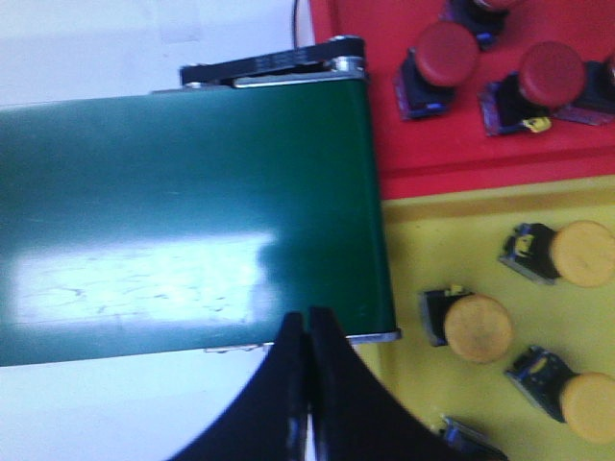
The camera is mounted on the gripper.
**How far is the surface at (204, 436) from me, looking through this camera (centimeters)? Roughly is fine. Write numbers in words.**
Seven centimetres

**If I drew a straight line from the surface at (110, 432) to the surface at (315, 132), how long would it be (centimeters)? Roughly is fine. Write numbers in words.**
Twenty-five centimetres

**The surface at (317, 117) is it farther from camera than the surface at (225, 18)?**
No

